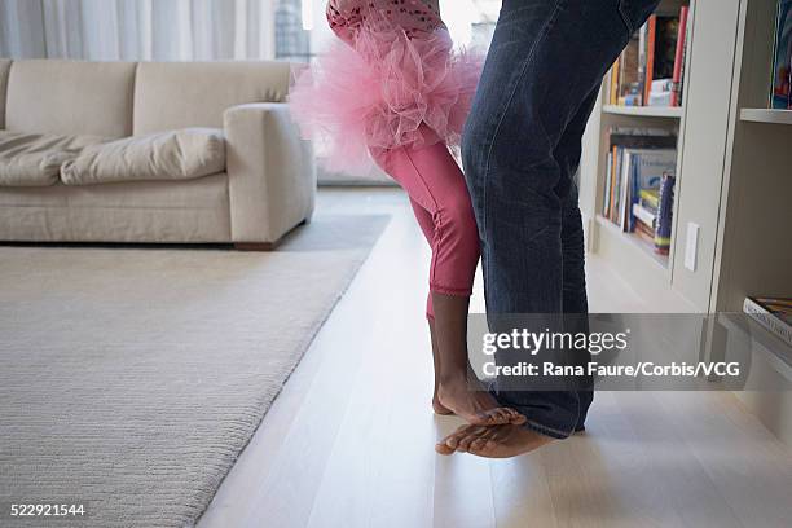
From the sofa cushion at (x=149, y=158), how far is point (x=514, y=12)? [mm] 2661mm.
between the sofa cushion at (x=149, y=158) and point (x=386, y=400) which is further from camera The sofa cushion at (x=149, y=158).
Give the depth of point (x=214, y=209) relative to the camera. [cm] 464.1cm.
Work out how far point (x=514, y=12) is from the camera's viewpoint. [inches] 86.4in.
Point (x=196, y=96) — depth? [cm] 527.2cm.
